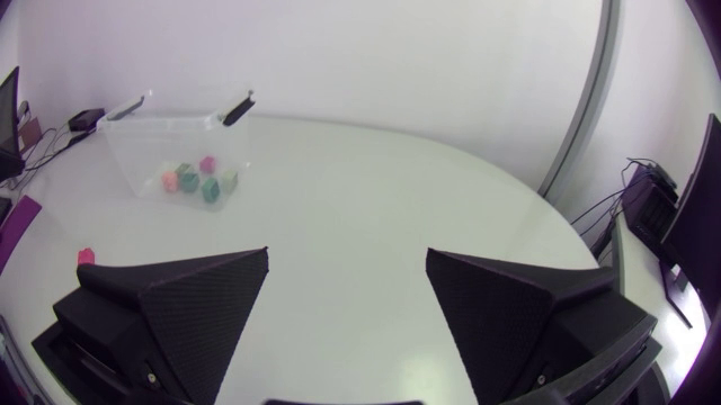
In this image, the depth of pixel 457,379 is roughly 22.2 centimetres.
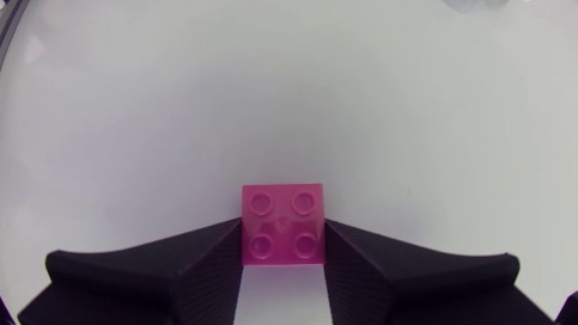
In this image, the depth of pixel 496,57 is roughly 14.6 centimetres.
